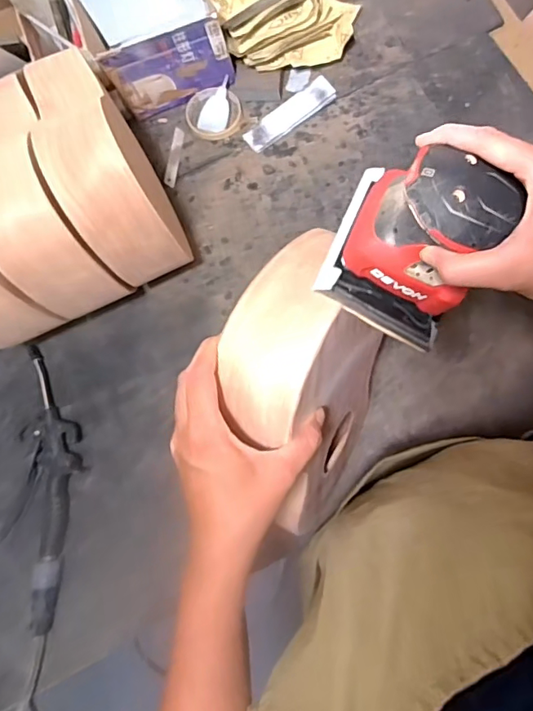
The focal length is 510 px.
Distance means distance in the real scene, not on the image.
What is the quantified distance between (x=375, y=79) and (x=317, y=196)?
0.717 feet

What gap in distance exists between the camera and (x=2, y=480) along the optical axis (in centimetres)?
73.3

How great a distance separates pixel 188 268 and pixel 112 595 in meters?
0.41

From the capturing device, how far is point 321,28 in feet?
2.27

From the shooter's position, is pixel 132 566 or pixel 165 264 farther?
pixel 132 566

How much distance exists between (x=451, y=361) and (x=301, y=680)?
1.544 feet

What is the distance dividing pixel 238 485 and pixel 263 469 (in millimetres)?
19

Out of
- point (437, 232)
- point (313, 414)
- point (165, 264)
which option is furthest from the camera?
point (165, 264)

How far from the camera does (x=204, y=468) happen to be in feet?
1.26

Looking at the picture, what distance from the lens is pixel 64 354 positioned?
728 mm

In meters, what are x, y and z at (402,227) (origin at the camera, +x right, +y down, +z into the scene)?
(0.095, -0.090, 0.335)

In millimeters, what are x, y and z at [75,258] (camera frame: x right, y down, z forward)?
(-196, -108, 562)

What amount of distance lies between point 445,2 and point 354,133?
289 millimetres

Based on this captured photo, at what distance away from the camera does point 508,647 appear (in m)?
0.22

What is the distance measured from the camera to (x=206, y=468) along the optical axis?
38.4 centimetres

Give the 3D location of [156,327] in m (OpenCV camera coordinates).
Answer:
(-0.140, -0.045, 0.709)

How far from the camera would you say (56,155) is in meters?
0.51

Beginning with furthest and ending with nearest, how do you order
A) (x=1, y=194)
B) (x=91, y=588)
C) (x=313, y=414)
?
(x=91, y=588) → (x=1, y=194) → (x=313, y=414)

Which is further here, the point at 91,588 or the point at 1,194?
the point at 91,588

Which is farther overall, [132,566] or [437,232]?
[132,566]

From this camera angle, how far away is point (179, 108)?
0.75 metres

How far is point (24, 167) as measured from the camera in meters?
0.52

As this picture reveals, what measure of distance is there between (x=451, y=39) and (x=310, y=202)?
352mm
